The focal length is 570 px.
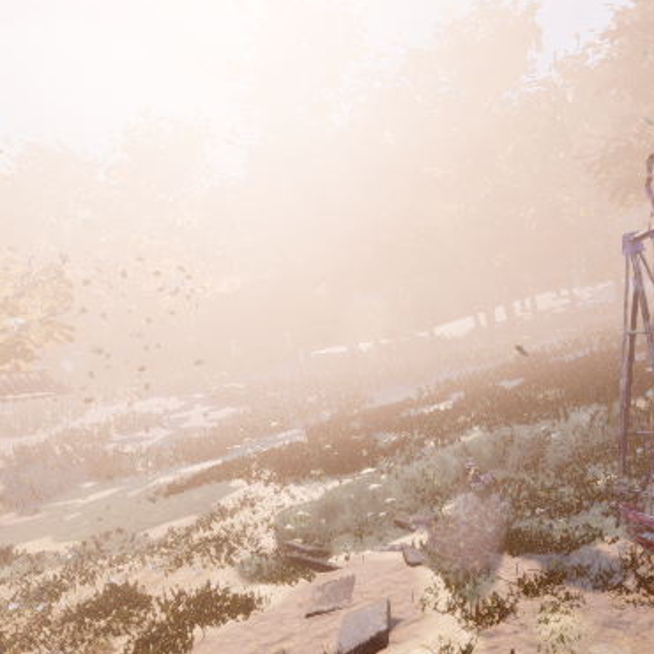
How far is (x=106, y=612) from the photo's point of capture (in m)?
14.1

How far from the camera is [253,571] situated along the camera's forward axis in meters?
14.6

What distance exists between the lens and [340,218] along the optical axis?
213 ft

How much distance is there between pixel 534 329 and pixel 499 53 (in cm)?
3346

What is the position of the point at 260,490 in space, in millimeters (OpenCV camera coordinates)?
(-2530, 6475, 22025)

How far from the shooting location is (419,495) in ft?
58.1

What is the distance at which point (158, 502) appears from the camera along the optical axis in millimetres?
25187

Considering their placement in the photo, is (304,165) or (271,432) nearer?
(271,432)

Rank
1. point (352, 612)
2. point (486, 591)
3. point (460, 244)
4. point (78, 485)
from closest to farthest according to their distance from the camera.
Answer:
point (486, 591)
point (352, 612)
point (78, 485)
point (460, 244)

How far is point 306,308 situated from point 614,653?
62262 mm

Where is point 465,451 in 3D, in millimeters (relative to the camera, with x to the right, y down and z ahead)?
(5137, 4620, 19955)

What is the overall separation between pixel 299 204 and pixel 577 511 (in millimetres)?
54716

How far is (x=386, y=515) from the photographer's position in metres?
16.8

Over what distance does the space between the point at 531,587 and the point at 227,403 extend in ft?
146

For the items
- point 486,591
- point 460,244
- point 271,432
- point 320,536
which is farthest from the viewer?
point 460,244

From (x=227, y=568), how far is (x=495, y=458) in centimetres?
1005

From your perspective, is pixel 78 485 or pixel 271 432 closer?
pixel 78 485

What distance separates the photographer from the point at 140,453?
38869mm

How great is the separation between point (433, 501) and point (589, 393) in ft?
31.1

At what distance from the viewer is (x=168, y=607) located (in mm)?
13123

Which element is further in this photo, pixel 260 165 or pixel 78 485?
pixel 260 165

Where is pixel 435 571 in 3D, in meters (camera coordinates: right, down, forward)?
(2.39, 5.42, 11.65)

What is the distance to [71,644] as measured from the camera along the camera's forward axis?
12.8 m
